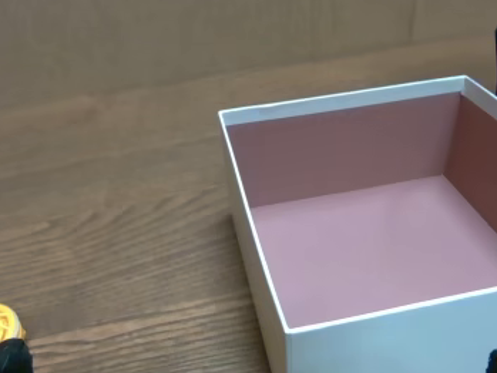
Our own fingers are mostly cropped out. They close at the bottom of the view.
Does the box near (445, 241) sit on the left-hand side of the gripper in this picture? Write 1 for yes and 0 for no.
0
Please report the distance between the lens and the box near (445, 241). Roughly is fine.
Around 13 in.
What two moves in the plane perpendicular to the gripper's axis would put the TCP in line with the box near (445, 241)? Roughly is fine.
5 in right / 4 in down.
